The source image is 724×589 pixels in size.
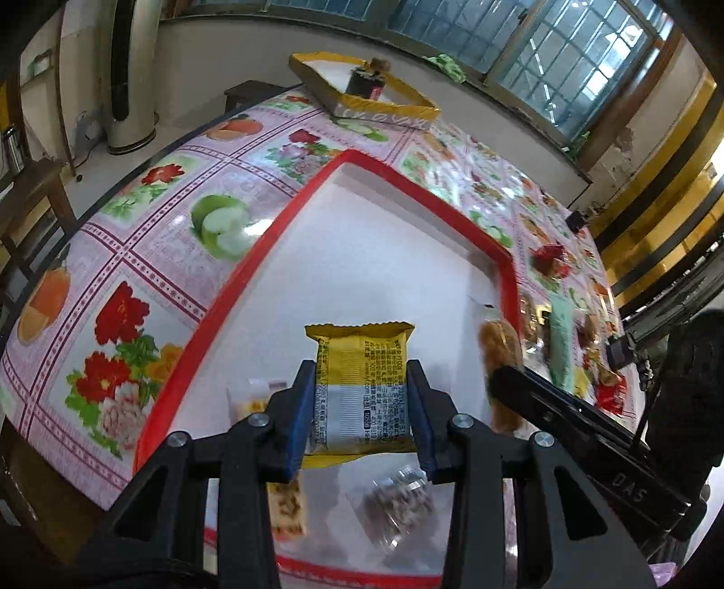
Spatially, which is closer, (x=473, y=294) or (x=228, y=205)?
(x=228, y=205)

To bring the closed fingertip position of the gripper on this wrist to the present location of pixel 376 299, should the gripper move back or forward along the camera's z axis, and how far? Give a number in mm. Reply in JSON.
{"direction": "forward", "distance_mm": 65}

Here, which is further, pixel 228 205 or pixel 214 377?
pixel 228 205

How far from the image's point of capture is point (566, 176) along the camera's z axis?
3.538 ft

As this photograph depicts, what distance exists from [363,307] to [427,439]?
0.12 metres

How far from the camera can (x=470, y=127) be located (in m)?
1.07

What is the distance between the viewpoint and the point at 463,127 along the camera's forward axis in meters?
1.08

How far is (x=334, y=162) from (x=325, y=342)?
16.1cm

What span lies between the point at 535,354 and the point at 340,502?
0.26 m

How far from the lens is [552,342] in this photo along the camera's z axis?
269mm

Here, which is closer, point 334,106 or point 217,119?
point 217,119

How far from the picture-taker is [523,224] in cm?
43.3

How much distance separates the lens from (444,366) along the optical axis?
0.20 meters

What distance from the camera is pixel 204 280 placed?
15.3 cm

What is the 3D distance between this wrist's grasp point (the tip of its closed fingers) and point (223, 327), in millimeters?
78

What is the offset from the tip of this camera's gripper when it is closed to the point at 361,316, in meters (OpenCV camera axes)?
(0.002, -0.024, 0.053)

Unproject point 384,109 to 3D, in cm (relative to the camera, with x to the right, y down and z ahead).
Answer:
(3.6, -26.4, 32.2)

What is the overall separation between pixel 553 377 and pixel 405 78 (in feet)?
4.29

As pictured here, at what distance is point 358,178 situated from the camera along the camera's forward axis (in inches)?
9.41

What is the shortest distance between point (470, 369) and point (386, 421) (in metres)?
0.13

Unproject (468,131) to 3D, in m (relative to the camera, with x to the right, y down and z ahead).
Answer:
(0.524, -0.807, 1.092)

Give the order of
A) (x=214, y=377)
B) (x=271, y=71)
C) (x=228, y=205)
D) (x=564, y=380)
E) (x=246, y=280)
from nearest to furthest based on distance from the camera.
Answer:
1. (x=214, y=377)
2. (x=246, y=280)
3. (x=228, y=205)
4. (x=564, y=380)
5. (x=271, y=71)

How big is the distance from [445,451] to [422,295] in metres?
0.16

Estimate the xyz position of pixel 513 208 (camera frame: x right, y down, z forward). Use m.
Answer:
(0.295, -0.173, 0.453)

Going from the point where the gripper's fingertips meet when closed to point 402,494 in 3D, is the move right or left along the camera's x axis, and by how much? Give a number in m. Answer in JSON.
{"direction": "right", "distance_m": 0.024}

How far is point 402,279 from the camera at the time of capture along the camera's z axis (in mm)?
213

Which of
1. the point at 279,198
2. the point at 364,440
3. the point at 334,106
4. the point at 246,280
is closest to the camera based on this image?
the point at 364,440
